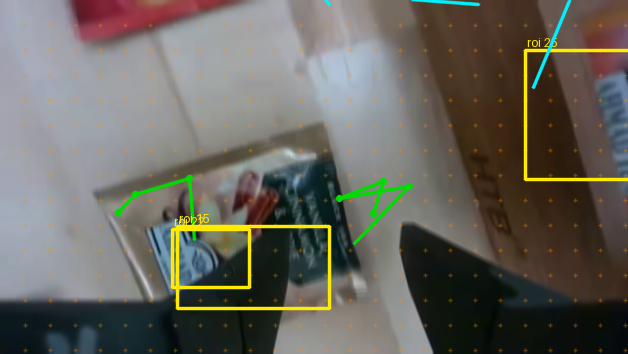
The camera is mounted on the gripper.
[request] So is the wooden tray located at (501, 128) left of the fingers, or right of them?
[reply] right
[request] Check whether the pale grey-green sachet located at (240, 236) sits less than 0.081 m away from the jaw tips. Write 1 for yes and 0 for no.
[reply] 1
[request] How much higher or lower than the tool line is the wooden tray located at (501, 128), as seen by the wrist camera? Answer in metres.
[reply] up 0.037 m
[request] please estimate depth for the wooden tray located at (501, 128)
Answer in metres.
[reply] about 0.095 m
